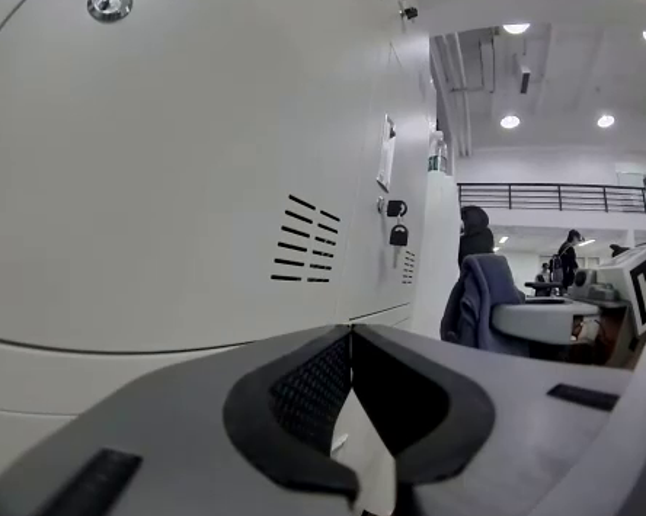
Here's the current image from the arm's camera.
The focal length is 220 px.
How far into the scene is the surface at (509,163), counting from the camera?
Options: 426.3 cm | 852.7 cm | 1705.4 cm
426.3 cm
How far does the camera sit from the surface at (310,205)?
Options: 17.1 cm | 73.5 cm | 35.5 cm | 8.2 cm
17.1 cm
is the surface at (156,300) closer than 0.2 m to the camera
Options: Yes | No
Yes
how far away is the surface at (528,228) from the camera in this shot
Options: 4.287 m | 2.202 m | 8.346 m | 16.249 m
4.287 m
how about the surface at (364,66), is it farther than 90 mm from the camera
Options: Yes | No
Yes
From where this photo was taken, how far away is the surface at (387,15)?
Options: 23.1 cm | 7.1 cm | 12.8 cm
23.1 cm
